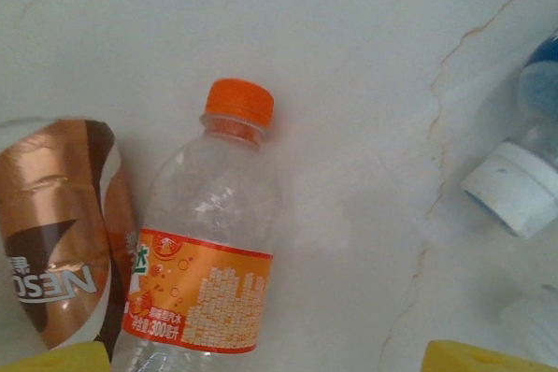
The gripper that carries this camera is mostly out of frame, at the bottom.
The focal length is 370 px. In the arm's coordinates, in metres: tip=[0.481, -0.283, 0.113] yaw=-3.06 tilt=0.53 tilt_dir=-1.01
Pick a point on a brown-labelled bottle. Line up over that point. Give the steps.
Brown-labelled bottle: pixel (53, 261)
Where the gripper would land: (312, 298)
Offset right in the picture ≈ -0.101 m
Offset up in the picture ≈ 0.021 m
Picture right, in the arm's axes = (cos(yaw), sin(yaw)) = (cos(-3.06), sin(-3.06)) = (-0.997, -0.082)
Picture up, in the arm's axes = (-sin(yaw), cos(yaw)) = (0.082, -0.997)
Move = offset right · picture right + offset up · picture up = -0.101 · (-0.997, -0.082) + 0.021 · (0.082, -0.997) = (0.102, -0.013) m
Goal = tip + move = (0.481, -0.283) + (0.102, -0.013) = (0.583, -0.296) m
Distance to move = √(0.102² + (-0.013)²) = 0.103 m
Lined up to begin with (within 0.02 m)? 0.103 ≥ 0.02, so no
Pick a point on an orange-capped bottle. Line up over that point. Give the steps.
Orange-capped bottle: pixel (201, 289)
Where the gripper would land: (312, 298)
Offset right in the picture ≈ -0.034 m
Offset up in the picture ≈ 0.011 m
Picture right, in the arm's axes = (cos(yaw), sin(yaw)) = (cos(-3.06), sin(-3.06)) = (-0.997, -0.082)
Picture up, in the arm's axes = (-sin(yaw), cos(yaw)) = (0.082, -0.997)
Move = offset right · picture right + offset up · picture up = -0.034 · (-0.997, -0.082) + 0.011 · (0.082, -0.997) = (0.035, -0.008) m
Goal = tip + move = (0.481, -0.283) + (0.035, -0.008) = (0.516, -0.291) m
Distance to move = √(0.035² + (-0.008)²) = 0.036 m
Lined up to begin with (within 0.02 m)? 0.036 ≥ 0.02, so no
